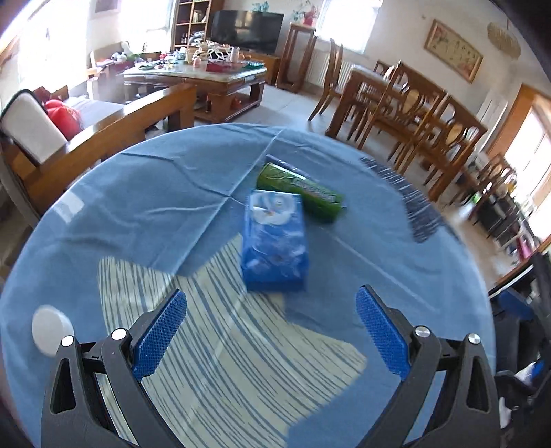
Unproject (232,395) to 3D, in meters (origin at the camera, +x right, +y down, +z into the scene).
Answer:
(-0.024, 0.104, 0.103)

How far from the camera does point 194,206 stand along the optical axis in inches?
7.28

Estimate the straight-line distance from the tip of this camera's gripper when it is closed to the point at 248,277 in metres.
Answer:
0.02

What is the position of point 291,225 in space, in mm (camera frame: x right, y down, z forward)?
(16, -4, 157)

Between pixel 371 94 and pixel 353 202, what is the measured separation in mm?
2182

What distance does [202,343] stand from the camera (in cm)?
12.2

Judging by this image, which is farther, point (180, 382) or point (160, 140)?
point (160, 140)

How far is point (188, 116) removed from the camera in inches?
38.40

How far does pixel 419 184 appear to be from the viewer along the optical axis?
198.1cm

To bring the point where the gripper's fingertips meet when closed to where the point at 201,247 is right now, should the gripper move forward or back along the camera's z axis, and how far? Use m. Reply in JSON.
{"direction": "forward", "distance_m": 0.033}

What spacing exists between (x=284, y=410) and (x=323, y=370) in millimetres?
40

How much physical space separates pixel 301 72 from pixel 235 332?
3.58 m

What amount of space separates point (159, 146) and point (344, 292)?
257 mm

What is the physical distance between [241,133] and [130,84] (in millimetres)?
2540

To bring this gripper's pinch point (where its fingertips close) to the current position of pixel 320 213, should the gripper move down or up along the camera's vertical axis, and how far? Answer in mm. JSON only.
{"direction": "up", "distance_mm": 52}

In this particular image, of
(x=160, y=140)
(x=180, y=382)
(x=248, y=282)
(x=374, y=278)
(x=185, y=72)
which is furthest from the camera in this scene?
(x=185, y=72)

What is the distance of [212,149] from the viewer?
23.5 centimetres

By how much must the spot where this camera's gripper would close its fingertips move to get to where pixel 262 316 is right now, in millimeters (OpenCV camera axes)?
(-6, 25, 10)

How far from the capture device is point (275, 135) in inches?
10.95

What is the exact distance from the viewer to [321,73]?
2646mm

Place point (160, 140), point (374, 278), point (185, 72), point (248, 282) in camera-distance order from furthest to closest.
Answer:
point (185, 72) > point (160, 140) > point (374, 278) > point (248, 282)

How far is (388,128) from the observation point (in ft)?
5.14

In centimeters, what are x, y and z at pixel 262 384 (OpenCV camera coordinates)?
(-0.5, 9.9, 11.2)

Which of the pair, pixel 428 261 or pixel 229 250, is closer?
pixel 229 250

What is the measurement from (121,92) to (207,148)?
2.80 meters

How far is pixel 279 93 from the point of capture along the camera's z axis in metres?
2.62

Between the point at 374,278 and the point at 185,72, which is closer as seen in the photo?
the point at 374,278
